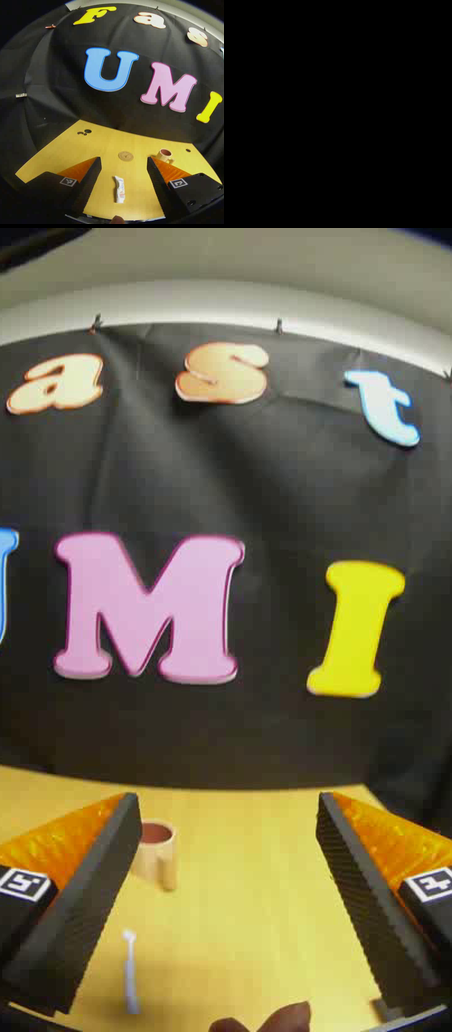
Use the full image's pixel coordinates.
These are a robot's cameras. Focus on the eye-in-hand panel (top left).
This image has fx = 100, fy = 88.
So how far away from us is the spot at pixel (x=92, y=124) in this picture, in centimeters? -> Estimated at 77.7 cm.
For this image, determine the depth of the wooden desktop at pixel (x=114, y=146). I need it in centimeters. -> I'd say 57.8 cm.
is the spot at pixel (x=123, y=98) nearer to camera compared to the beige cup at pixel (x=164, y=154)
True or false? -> false
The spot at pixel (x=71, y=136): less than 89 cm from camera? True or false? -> true
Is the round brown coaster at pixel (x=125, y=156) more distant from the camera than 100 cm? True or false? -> false
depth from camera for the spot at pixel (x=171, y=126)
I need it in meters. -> The spot at pixel (x=171, y=126) sits about 0.658 m away.
